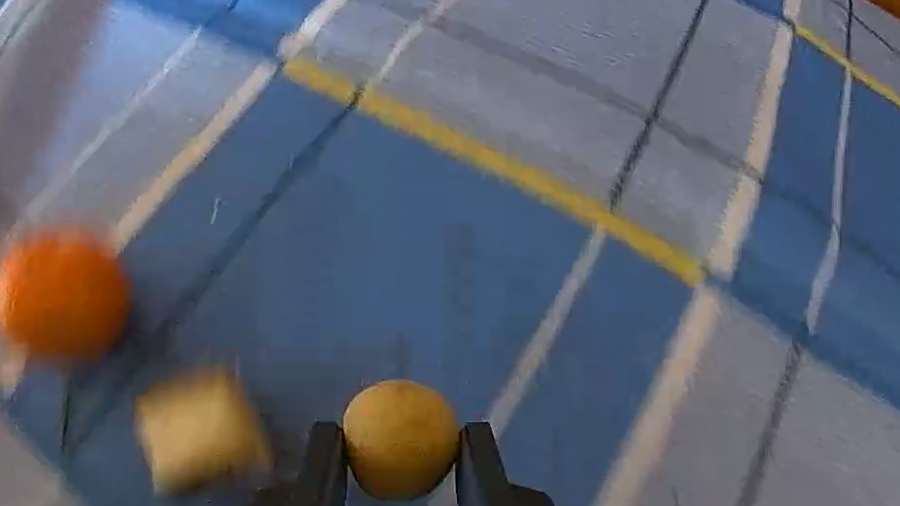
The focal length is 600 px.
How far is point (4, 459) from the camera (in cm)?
15.0
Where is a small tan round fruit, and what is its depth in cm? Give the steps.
Position in the image: (401, 440)
Edges: (390, 380), (417, 497)
Span in pixels = √((417 − 390)² + (497 − 380)²) = 120 px
Actual span ≈ 2.4 cm
Distance from the camera = focal length × actual span / span in pixels = 600 × 2.4 / 120 = 12.0 cm
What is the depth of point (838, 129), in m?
0.192
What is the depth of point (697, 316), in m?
0.164
